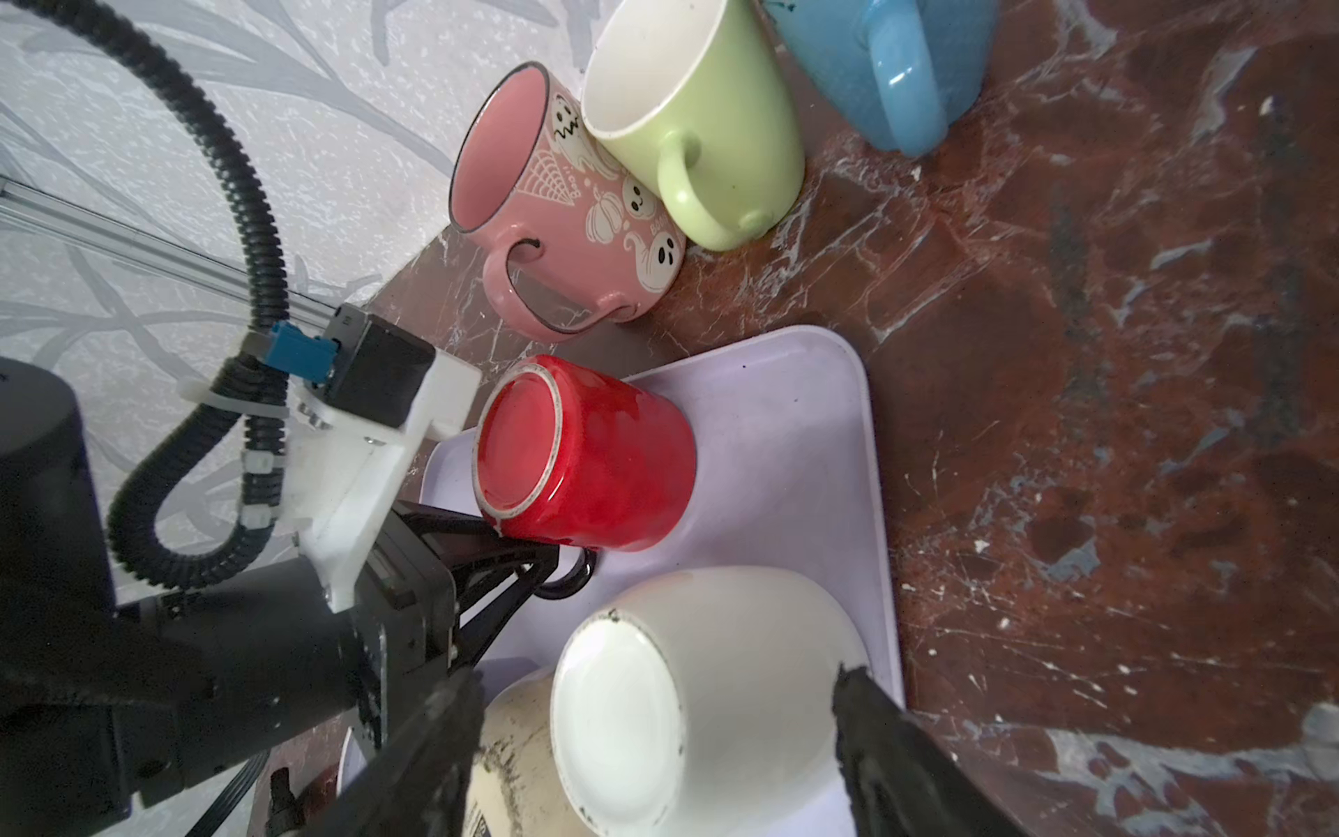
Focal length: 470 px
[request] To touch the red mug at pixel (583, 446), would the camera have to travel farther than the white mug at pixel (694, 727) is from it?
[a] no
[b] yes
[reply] b
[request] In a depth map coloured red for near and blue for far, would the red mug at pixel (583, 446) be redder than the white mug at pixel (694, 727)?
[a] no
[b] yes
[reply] a
